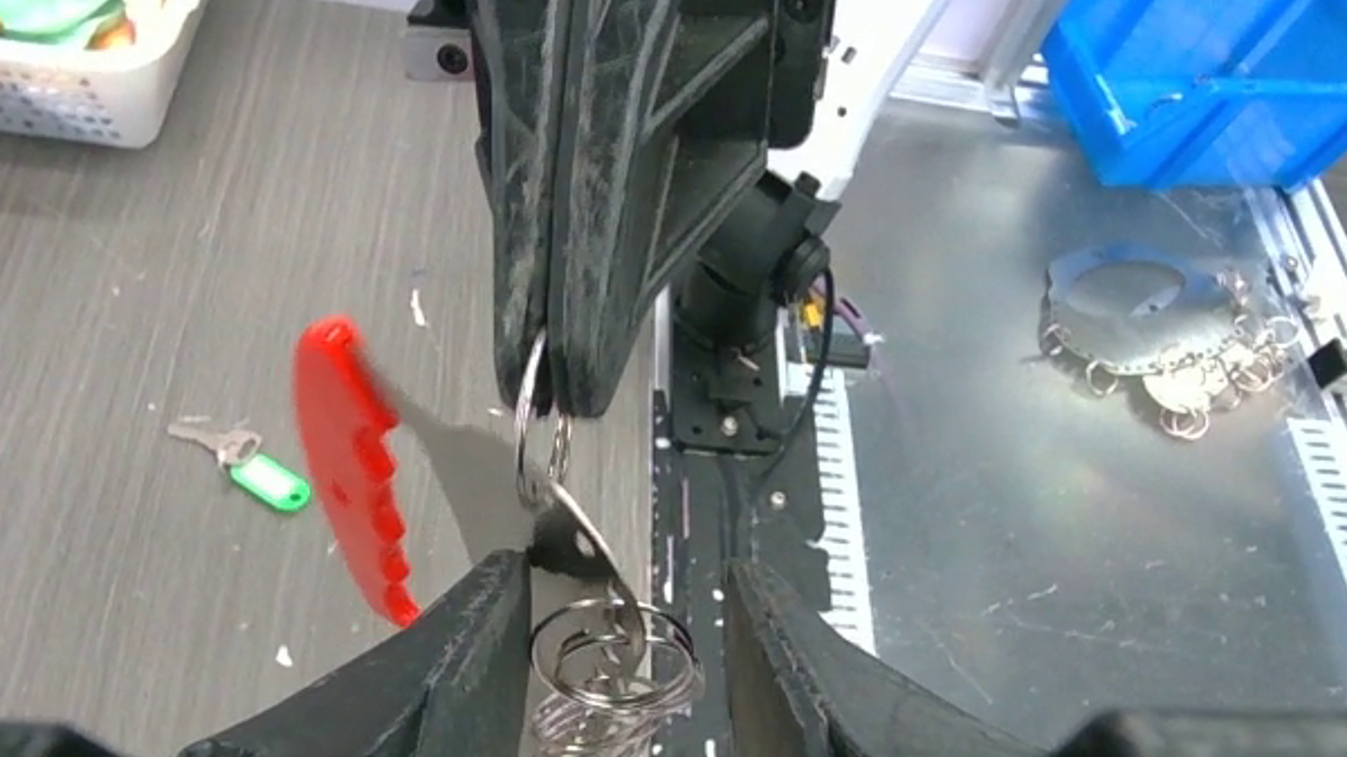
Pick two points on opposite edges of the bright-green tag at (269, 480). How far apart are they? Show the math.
Actual span ≈ 4.3 cm
Endpoints: (241, 462), (305, 505)
Span in pixels = sqrt((305 - 241)^2 + (505 - 462)^2) = 77 px
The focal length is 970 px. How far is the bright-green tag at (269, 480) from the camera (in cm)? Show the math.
Distance from the camera = focal length * actual span / span in pixels = 970 * 4.3 / 77 = 54.2 cm
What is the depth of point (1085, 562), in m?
0.603
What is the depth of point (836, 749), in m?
0.073
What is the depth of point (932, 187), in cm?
75.2
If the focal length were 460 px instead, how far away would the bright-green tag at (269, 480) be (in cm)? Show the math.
Distance from the camera = focal length * actual span / span in pixels = 460 * 4.3 / 77 = 25.7 cm
